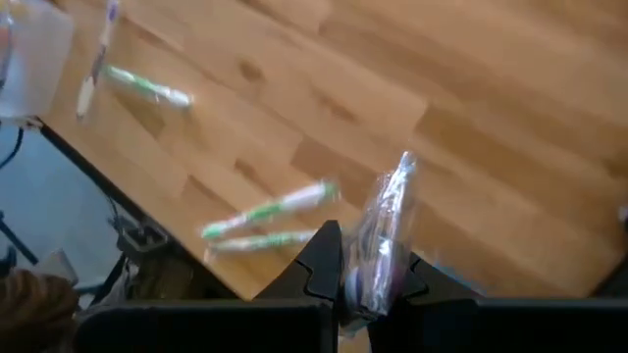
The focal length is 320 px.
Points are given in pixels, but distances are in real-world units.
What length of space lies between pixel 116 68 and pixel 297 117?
0.31 m

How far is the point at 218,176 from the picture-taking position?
0.41 metres

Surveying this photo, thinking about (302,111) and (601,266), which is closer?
(601,266)

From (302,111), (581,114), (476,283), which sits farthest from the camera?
(302,111)

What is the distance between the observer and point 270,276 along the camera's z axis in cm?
38.9

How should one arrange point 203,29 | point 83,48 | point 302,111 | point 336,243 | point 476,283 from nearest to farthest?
point 336,243 < point 476,283 < point 302,111 < point 203,29 < point 83,48

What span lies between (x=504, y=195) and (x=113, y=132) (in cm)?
52.1

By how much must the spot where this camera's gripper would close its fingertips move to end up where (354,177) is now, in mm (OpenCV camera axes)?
(26, -17, 234)

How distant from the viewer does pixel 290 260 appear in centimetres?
37.7

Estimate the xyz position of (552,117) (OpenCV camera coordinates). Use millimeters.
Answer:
(202, -52, 275)

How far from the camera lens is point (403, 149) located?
12.72 inches

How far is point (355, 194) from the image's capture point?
34.4cm

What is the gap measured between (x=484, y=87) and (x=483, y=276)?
177mm

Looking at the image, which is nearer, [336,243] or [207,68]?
[336,243]

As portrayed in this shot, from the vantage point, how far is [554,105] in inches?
10.77

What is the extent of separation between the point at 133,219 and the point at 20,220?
1779 mm

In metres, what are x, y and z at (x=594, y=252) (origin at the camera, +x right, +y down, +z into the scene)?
(0.233, 0.065, 0.270)

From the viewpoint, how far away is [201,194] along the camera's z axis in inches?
16.57

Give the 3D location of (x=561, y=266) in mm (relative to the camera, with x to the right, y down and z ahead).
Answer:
(213, 79, 279)

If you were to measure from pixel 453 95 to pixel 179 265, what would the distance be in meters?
0.41

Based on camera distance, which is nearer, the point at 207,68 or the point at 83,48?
the point at 207,68

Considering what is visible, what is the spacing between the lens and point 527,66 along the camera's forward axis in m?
0.28

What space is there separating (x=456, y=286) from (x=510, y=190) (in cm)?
27.1

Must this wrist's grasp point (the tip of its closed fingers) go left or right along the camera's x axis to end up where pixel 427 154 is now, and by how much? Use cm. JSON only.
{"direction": "right", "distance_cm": 9.5}

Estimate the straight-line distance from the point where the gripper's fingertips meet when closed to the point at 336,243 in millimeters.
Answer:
23

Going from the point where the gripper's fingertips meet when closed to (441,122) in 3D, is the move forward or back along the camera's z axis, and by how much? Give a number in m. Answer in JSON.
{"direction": "forward", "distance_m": 0.199}

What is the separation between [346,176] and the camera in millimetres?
347
